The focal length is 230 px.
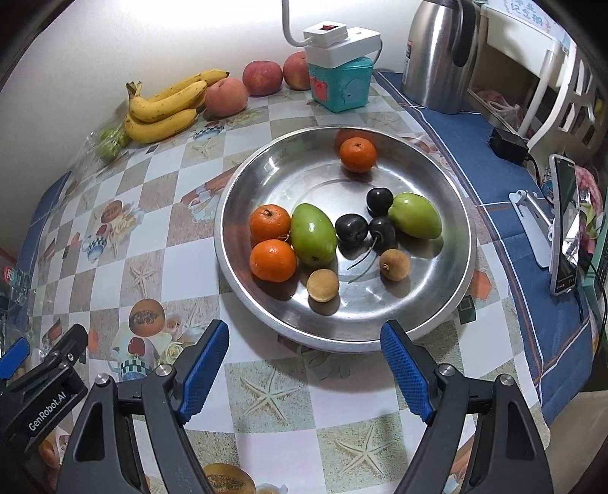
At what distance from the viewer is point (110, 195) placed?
0.28 m

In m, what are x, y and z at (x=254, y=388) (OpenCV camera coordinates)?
(-0.039, 0.101, 0.163)

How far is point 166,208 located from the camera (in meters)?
0.25

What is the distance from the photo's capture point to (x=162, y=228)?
23.6cm

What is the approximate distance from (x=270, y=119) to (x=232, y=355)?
315 mm

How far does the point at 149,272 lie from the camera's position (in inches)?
8.39

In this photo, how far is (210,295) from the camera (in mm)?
198

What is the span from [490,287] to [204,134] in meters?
0.42

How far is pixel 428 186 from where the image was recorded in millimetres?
213

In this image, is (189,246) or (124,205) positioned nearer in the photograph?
(189,246)

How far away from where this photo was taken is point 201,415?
153 mm

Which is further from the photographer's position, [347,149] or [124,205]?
[124,205]

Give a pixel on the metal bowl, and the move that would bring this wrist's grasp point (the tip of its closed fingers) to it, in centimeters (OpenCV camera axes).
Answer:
(243, 190), offset (-5.9, -10.6, 8.6)

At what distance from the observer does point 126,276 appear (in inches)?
8.43

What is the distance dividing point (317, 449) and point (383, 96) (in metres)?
0.49

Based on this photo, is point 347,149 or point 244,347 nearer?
point 244,347

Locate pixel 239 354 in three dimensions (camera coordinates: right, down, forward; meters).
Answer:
(-0.052, 0.076, 0.175)

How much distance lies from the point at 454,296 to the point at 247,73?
17.49 inches
